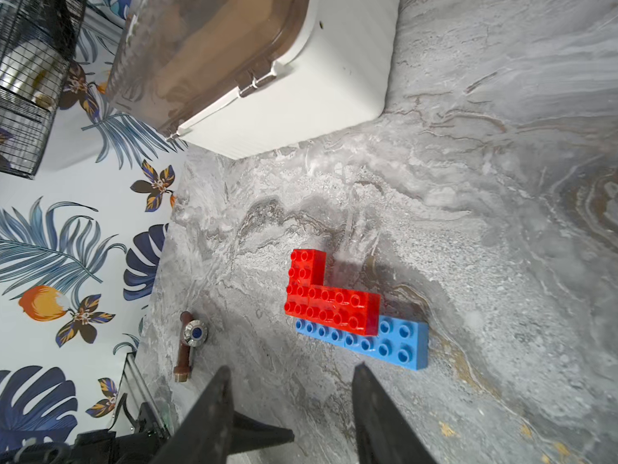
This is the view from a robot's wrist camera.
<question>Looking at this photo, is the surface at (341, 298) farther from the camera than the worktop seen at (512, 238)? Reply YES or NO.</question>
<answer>YES</answer>
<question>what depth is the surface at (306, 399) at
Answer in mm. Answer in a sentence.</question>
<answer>The surface at (306, 399) has a depth from the camera of 293 mm.</answer>
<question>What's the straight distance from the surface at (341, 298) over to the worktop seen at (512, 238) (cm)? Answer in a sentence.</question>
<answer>The actual distance between the surface at (341, 298) and the worktop seen at (512, 238) is close to 13.1 cm.</answer>
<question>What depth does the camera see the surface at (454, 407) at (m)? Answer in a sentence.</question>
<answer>The z-distance from the camera to the surface at (454, 407) is 0.205 m.</answer>
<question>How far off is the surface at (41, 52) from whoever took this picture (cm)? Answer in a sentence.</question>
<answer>The surface at (41, 52) has a depth from the camera of 48.5 cm.</answer>
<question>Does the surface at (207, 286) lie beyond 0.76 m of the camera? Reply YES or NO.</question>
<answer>NO</answer>
